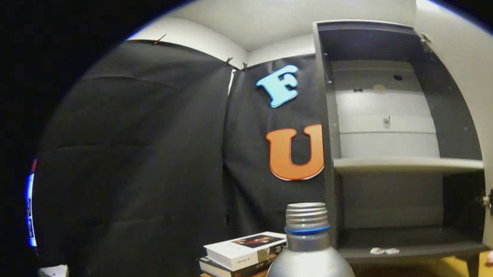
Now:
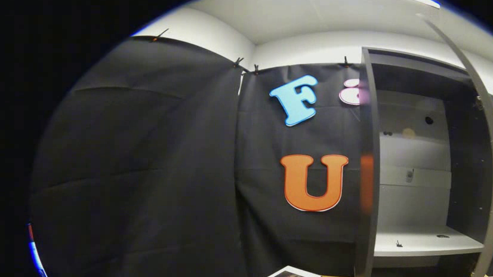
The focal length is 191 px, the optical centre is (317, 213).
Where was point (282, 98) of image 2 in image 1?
[267, 85]
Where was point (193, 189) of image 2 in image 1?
[182, 163]
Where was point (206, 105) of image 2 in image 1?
[199, 95]
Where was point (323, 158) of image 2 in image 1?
[306, 129]
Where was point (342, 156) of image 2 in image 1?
[322, 124]
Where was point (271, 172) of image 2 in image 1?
[256, 147]
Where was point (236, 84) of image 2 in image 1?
[227, 79]
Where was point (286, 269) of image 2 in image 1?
[264, 233]
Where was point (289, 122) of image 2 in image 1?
[273, 104]
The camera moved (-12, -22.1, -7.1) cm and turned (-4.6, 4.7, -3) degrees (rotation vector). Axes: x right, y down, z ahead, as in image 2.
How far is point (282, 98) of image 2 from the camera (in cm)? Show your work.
In image 1: (267, 85)
Lens distortion: too large to triangulate
Depth by eye ≈ 80.4 cm
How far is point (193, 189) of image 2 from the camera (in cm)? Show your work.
In image 1: (182, 163)
Lens distortion: too large to triangulate
Depth by eye ≈ 65.4 cm
